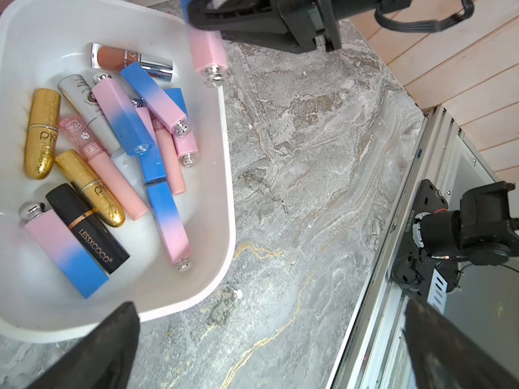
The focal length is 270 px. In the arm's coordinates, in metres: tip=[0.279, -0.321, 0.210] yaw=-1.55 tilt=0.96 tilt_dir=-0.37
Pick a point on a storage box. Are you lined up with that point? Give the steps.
Storage box: at (25, 300)
Spot straight below the gripper: (187, 291)
Gap right in the picture ~ -0.104 m
Gap up in the picture ~ -0.005 m
Picture right, in the arm's axes = (cos(yaw), sin(yaw)) = (cos(-1.55), sin(-1.55)) = (0.021, -1.000)
Picture up, in the arm's axes = (-sin(yaw), cos(yaw)) = (1.000, 0.021)
Move = gap right * picture right + gap up * picture up = -0.104 * (0.021, -1.000) + (-0.005) * (1.000, 0.021) = (-0.007, 0.104) m
New position = tip + move = (0.279, -0.321) + (-0.007, 0.104) = (0.272, -0.217) m
Distance to move = sqrt((-0.007)**2 + 0.104**2) = 0.104 m
Lined up (within 0.02 m)? 0.104 >= 0.02, so no
